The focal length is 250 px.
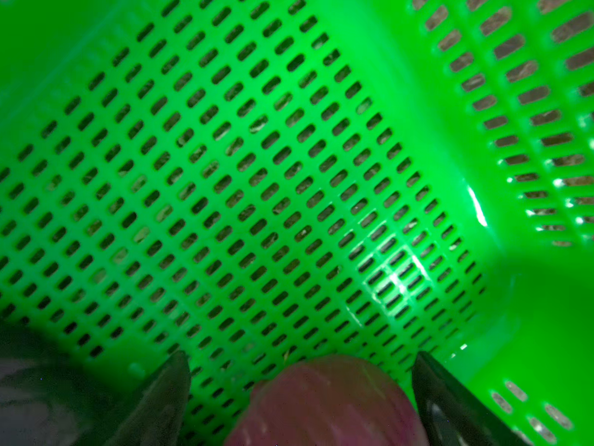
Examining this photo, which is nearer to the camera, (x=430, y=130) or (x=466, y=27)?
(x=466, y=27)

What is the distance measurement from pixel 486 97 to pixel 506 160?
2.5 cm

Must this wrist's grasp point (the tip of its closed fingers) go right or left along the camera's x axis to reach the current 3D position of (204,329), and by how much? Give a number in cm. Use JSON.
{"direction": "left", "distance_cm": 4.1}

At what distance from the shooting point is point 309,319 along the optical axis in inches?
4.52

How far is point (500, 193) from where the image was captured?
105 mm

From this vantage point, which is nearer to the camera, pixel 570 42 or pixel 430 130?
pixel 570 42

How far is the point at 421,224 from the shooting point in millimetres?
111

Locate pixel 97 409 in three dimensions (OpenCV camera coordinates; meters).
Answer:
(-0.082, 0.072, 0.103)

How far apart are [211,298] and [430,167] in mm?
109

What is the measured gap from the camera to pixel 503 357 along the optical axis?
0.12m

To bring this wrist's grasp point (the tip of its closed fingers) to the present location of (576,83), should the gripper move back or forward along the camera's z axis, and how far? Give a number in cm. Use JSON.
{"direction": "back", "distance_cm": 2.4}

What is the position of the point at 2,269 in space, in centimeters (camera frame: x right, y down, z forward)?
(-12.1, 1.8, 10.3)

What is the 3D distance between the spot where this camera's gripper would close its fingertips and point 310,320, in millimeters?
23

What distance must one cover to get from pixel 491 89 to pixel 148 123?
0.13m

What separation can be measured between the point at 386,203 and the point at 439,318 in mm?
59

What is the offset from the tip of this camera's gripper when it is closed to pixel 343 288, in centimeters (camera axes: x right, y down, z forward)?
(2.2, -2.3, 2.0)

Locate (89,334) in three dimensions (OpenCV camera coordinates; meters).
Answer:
(-0.091, 0.046, 0.110)

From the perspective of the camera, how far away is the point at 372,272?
113mm

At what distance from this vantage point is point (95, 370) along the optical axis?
4.39 inches

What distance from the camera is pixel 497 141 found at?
99 millimetres

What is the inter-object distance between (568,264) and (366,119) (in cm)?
9.7

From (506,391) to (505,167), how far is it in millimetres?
103

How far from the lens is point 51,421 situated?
9.2 cm

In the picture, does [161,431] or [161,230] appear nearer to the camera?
[161,431]

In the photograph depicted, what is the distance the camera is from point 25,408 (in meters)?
0.09
